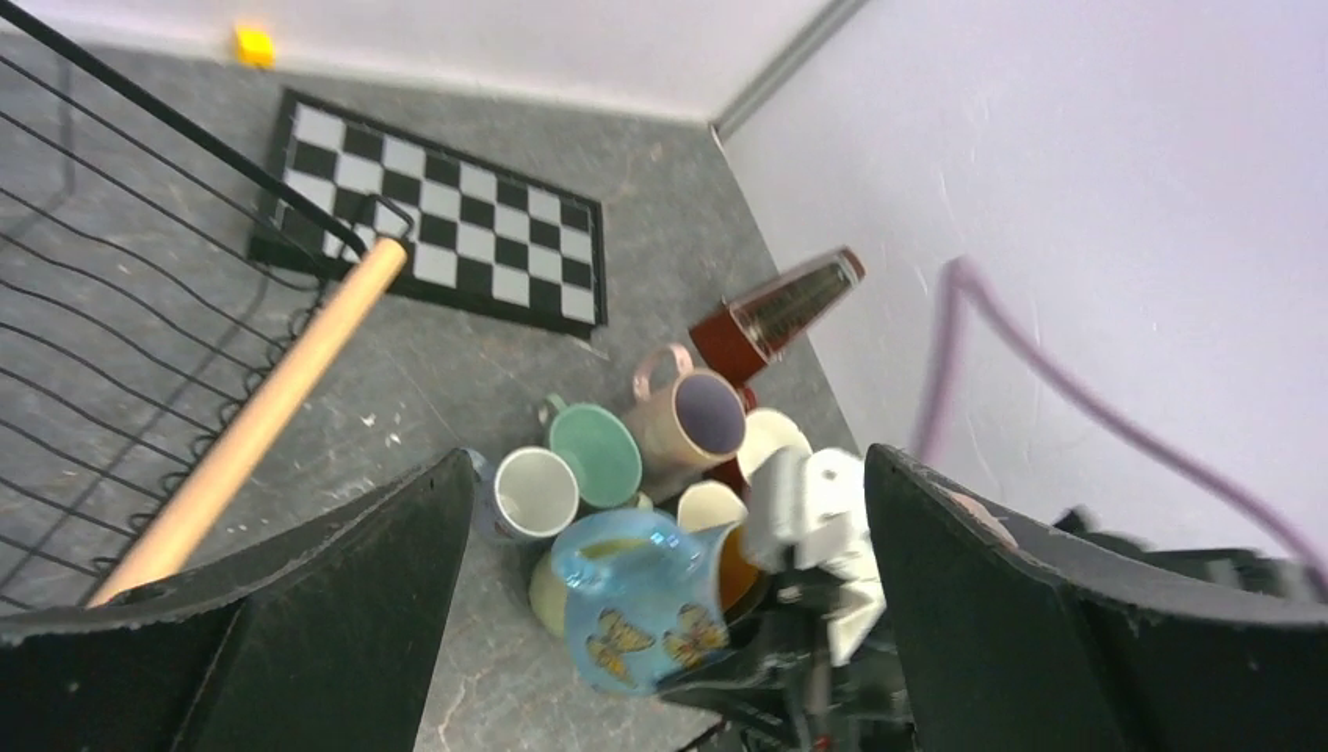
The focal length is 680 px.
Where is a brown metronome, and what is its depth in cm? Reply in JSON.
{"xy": [749, 329], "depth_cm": 76.7}
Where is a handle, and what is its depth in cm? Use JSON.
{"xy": [685, 364], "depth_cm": 64.2}
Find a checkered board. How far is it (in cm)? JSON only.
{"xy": [505, 238], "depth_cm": 65.2}
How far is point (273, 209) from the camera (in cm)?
52.8
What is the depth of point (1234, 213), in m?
0.63
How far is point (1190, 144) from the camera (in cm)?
64.8
